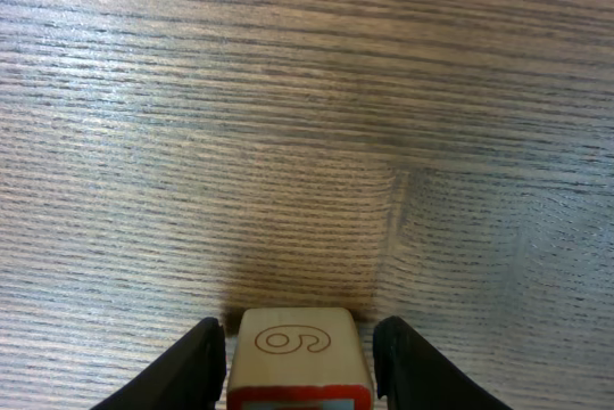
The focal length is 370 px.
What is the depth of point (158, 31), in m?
0.086
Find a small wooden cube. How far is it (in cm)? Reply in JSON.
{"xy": [298, 366], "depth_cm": 8.1}
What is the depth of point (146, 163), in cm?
9.3
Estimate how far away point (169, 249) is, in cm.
9.9
